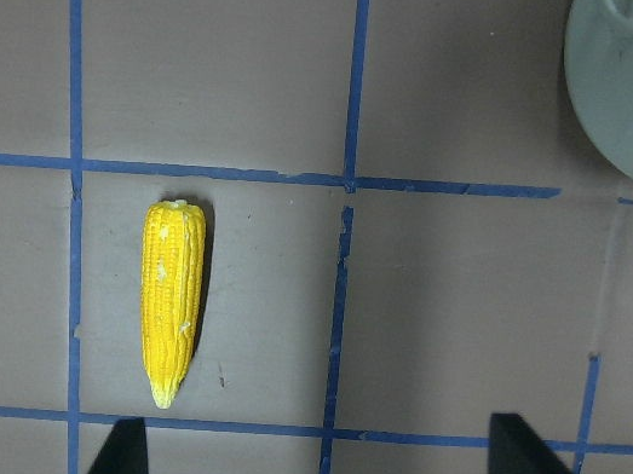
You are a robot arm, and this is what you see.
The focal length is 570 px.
How about the corn located at (173, 232), does it exceed 0.03 m across? Write 1 for yes and 0 for no. -> 1
Find the depth of the corn located at (173, 232). -> 0.439 m.
What would the corn located at (173, 232) measure tip to tip? -> 0.179 m.
